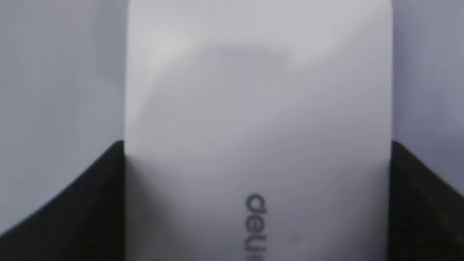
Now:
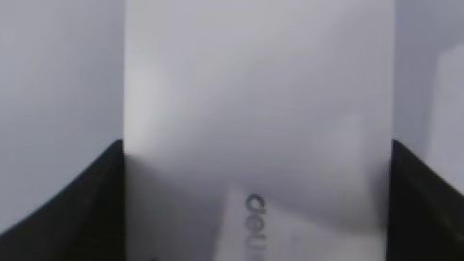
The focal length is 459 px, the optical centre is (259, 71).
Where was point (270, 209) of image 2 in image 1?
moved
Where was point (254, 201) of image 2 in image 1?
moved
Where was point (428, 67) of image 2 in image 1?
out of view
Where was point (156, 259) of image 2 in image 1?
moved
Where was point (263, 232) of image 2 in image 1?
moved
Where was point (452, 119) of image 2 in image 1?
out of view
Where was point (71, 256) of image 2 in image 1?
on the gripper
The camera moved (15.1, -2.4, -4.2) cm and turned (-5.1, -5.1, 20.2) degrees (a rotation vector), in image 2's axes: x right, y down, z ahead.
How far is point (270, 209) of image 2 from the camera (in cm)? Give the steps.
Same point in image 1: it moved, so can't triangulate
Depth by eye ≈ 10.5 cm
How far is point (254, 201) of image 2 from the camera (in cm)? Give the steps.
Same point in image 1: it moved, so can't triangulate
Depth by eye ≈ 10.5 cm
